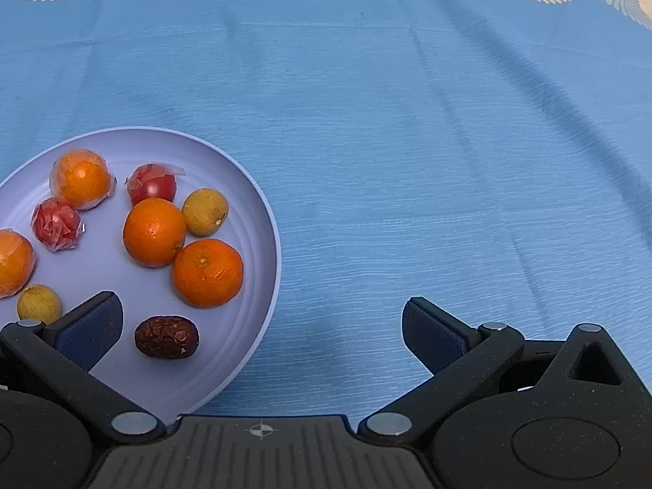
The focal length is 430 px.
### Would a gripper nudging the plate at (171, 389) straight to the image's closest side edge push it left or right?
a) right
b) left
b)

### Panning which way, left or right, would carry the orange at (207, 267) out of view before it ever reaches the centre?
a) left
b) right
b)

